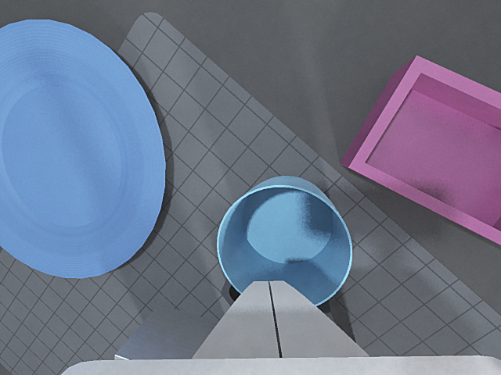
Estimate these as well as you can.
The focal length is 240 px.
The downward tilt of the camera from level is 75°.
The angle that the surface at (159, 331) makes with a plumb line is 0°.
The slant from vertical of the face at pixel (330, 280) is 1°.
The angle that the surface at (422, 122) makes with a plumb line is 90°.
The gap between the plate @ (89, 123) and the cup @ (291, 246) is 6.8 cm.
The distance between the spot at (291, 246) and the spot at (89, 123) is 21.6 cm.
